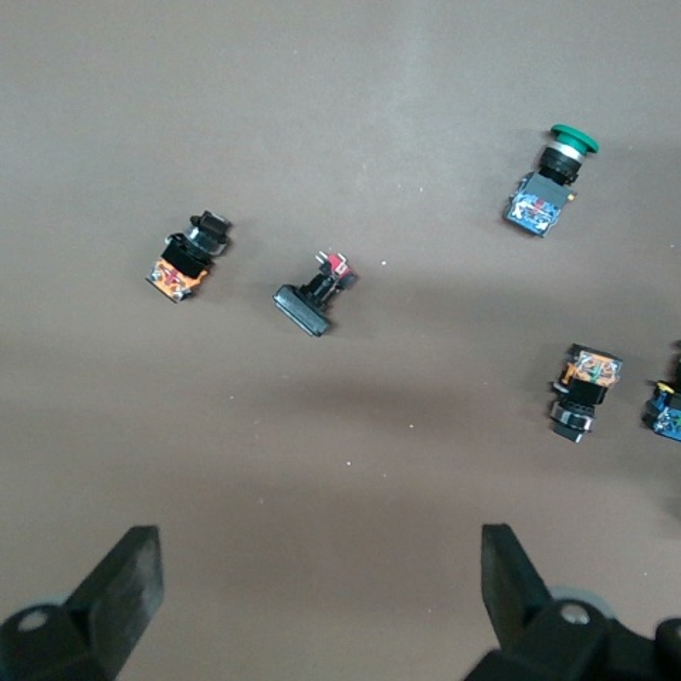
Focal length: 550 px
planar fingertip move to the black button: Left by 0.025 metres / up by 0.066 metres
TCP approach distance the black button: 0.295 metres
